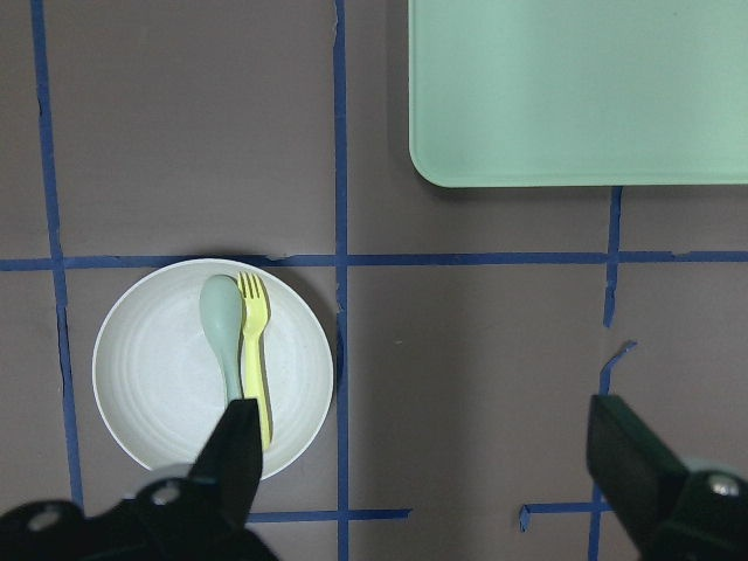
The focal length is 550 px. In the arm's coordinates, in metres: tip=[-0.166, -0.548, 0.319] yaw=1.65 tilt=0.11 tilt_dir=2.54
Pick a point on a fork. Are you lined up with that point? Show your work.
Fork: pixel (250, 283)
Going straight down, the gripper lands at: (379, 279)
Error right in the picture: about -0.108 m
Error up in the picture: about 0.002 m
Picture right, in the arm's axes = (cos(yaw), sin(yaw)) = (cos(1.65), sin(1.65)) = (-0.079, 0.997)
Picture up, in the arm's axes = (-sin(yaw), cos(yaw)) = (-0.997, -0.079)
Move = error right * picture right + error up * picture up = -0.108 * (-0.079, 0.997) + 0.002 * (-0.997, -0.079) = (0.007, -0.108) m
Target = tip + move = (-0.166, -0.548) + (0.007, -0.108) = (-0.159, -0.656) m
Length of the move = sqrt(0.007^2 + (-0.108)^2) = 0.108 m
Lined up (within 0.02 m)? 0.108 >= 0.02, so no
